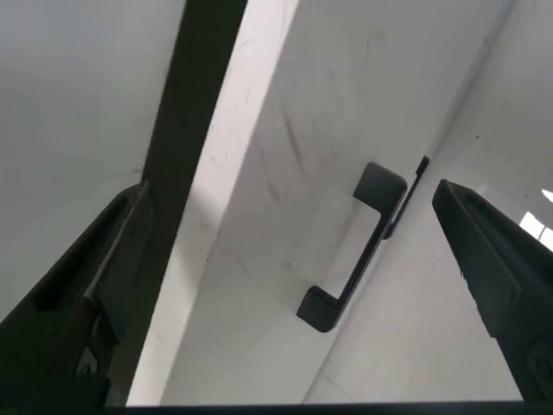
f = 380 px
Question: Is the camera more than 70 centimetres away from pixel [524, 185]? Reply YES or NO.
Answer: NO

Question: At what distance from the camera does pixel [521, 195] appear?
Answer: 54.4 centimetres

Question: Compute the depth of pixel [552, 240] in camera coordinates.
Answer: 52.7 centimetres

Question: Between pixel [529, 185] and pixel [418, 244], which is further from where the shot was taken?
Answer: pixel [418, 244]

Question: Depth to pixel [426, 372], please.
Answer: 63.7 centimetres

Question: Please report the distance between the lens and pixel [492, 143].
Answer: 55.9 centimetres

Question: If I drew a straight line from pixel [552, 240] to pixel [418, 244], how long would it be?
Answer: 17.9 centimetres

